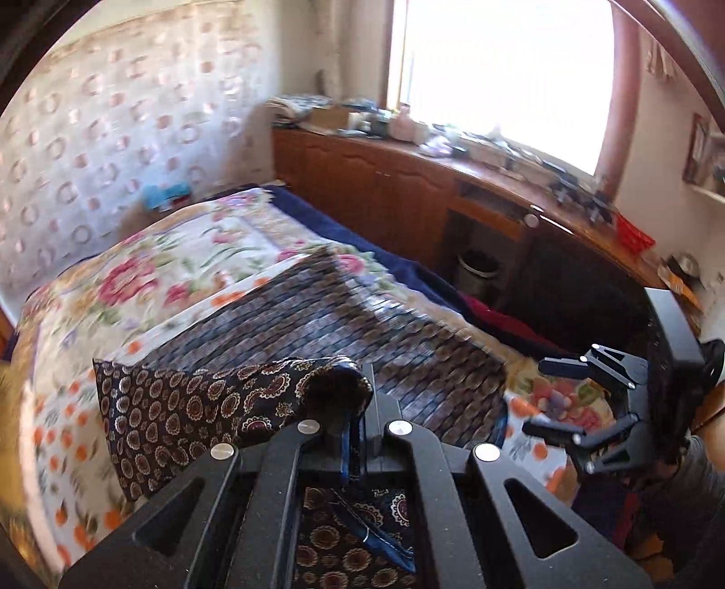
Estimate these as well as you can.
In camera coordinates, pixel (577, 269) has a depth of 0.5 meters.
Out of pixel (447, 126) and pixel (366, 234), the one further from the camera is pixel (366, 234).
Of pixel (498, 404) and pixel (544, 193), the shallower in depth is pixel (498, 404).
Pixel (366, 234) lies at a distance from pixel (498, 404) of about 1.5 meters.
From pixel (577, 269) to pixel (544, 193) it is 0.7 meters.
